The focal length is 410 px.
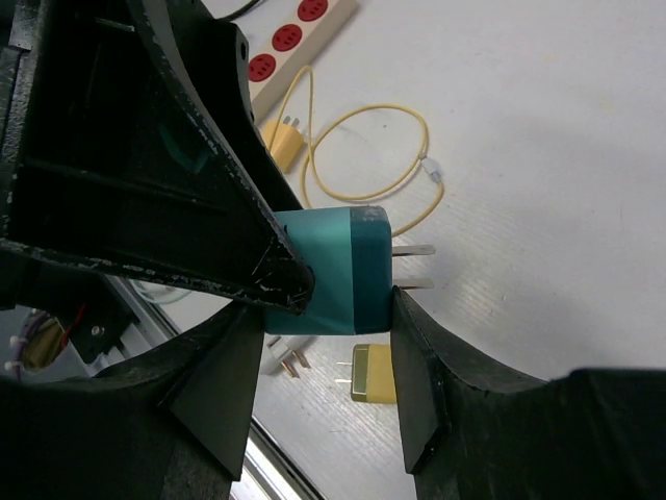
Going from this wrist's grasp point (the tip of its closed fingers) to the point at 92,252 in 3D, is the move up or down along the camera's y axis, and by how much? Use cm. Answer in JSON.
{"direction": "up", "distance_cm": 1.7}

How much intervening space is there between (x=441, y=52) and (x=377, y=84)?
2.75 inches

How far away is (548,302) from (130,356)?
0.393m

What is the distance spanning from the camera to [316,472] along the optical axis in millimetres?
307

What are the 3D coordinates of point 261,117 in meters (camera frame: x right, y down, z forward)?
(-0.090, -0.148, 0.463)

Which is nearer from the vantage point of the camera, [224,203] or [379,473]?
[224,203]

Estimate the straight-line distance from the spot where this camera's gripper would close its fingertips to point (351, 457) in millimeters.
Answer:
205

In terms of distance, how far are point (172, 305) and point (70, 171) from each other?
0.342 metres

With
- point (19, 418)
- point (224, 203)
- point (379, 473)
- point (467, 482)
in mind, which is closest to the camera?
point (19, 418)

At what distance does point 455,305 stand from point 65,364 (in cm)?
42.2

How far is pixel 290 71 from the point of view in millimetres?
461

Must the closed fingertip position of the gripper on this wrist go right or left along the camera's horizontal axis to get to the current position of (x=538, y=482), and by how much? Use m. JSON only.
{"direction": "right", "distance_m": 0.026}

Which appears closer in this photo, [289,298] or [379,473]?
[289,298]

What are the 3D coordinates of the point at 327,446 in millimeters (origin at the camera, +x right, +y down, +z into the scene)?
(-11, 151, 311)

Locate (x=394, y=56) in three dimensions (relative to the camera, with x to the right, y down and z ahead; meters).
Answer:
(0.056, -0.199, 0.425)

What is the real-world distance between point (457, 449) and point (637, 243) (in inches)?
11.35

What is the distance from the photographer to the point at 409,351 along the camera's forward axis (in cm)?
9.9

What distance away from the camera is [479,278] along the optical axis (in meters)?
0.312

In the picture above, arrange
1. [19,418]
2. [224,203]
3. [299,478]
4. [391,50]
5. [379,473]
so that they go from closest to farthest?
[19,418] → [224,203] → [379,473] → [299,478] → [391,50]

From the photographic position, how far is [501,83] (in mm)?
365

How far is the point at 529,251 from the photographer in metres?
0.305

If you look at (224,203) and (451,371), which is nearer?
(451,371)

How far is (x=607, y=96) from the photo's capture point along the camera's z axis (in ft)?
1.060

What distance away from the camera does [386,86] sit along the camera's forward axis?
0.415 m

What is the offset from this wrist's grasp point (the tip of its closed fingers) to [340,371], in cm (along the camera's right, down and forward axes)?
(0.5, 8.0, 17.9)

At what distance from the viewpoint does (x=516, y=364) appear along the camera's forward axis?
0.281 metres
